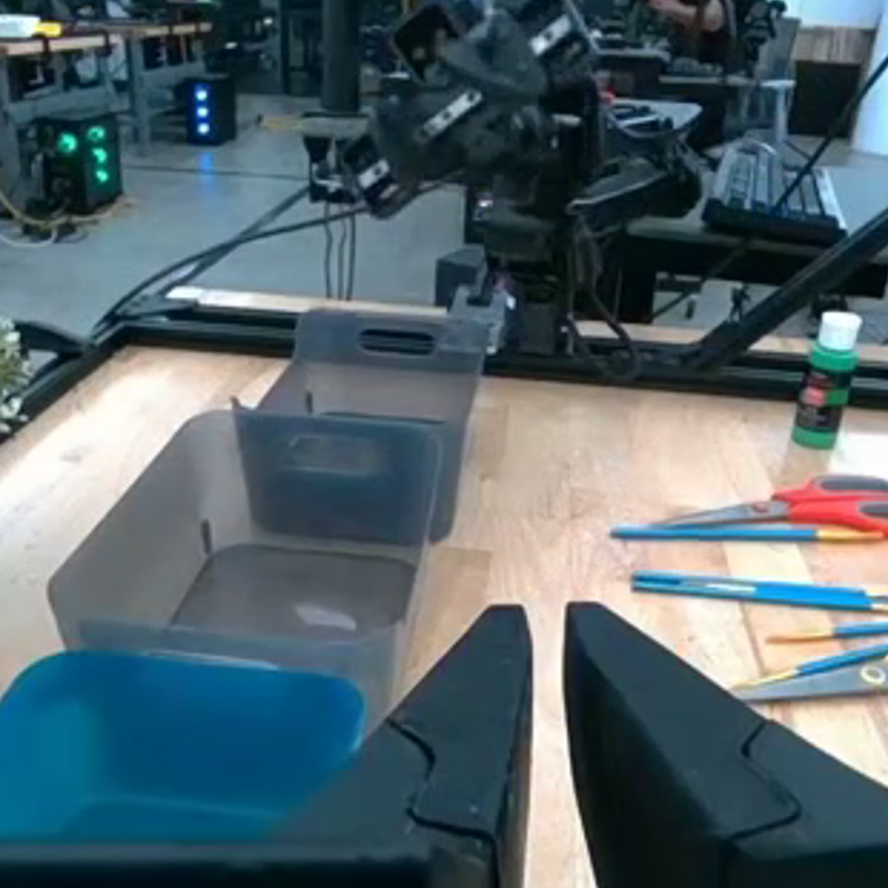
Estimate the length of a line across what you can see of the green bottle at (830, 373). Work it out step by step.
Actual span ≈ 9.8 cm
Endpoints: (812, 444), (846, 314)
Apparent span = √((846 - 812)² + (444 - 314)²) = 134 px
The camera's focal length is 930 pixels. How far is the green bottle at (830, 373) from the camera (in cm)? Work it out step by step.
Depth = focal length × actual span / apparent span = 930 × 9.8 / 134 = 68.0 cm
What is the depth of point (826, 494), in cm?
61.5
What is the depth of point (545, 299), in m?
0.79
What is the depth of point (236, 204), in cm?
431.0
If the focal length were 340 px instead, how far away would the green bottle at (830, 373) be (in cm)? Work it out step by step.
Depth = focal length × actual span / apparent span = 340 × 9.8 / 134 = 24.9 cm
